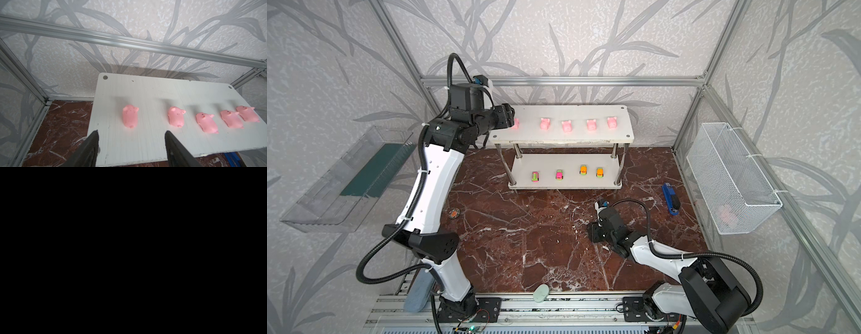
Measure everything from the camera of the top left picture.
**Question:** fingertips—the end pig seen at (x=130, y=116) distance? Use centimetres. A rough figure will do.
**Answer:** The fingertips are 9 cm from the end pig seen at (x=130, y=116).

